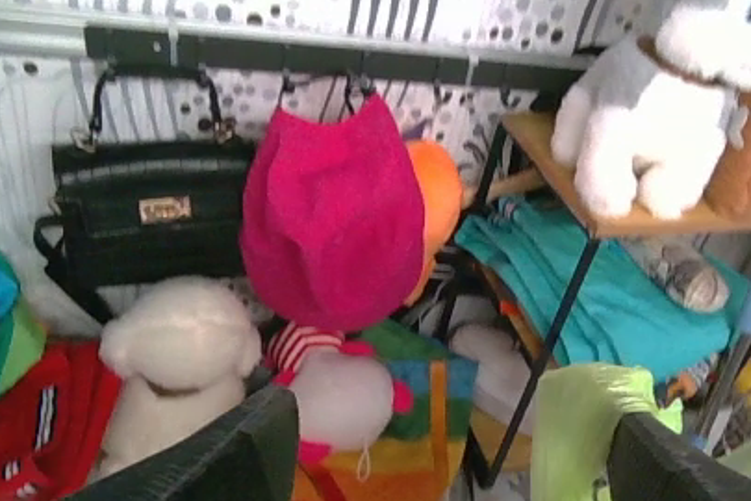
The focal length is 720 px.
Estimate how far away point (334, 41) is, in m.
0.656
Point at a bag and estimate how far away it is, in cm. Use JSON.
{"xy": [151, 210], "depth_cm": 63.4}
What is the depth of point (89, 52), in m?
0.579
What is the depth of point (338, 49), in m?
0.654
